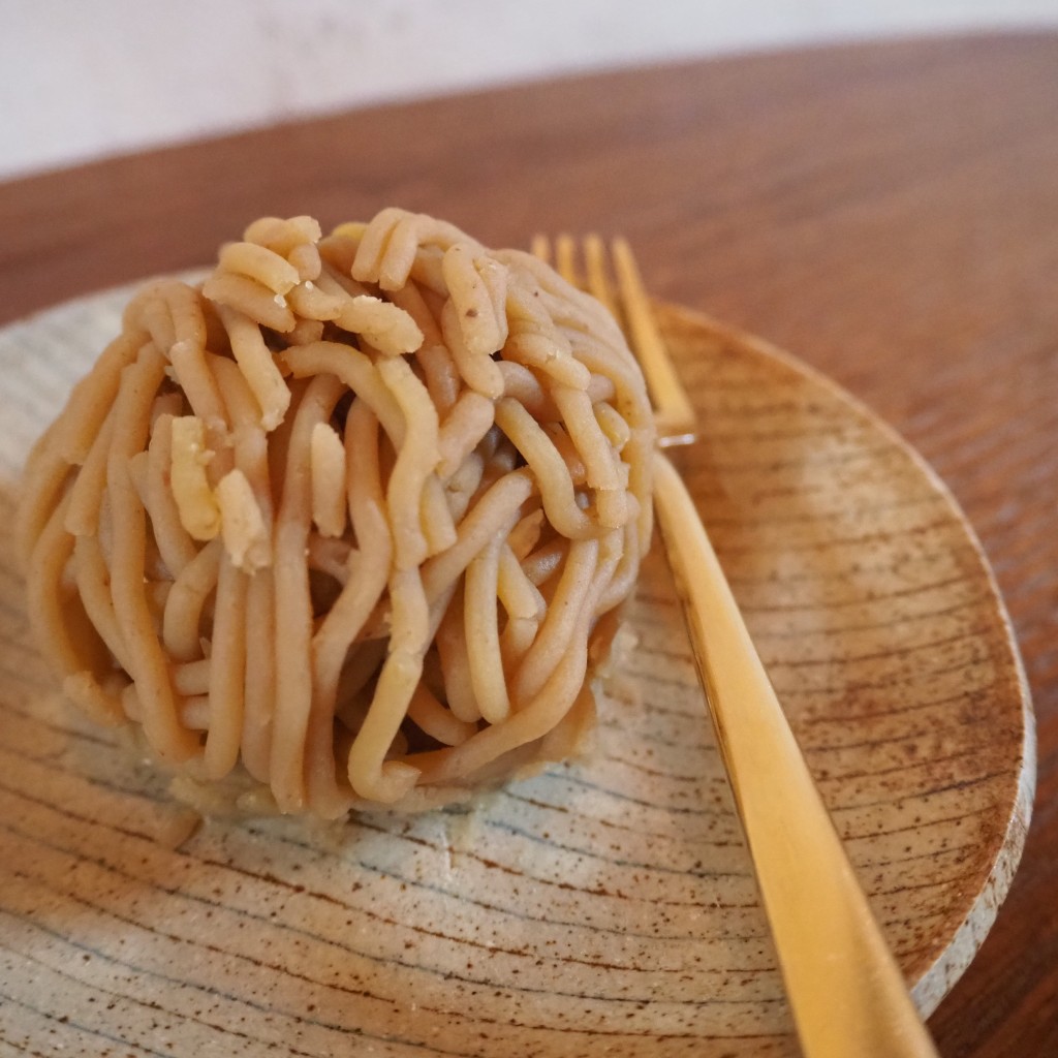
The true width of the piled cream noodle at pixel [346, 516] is 7.0 cm.
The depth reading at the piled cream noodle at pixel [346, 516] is 16.0 cm.
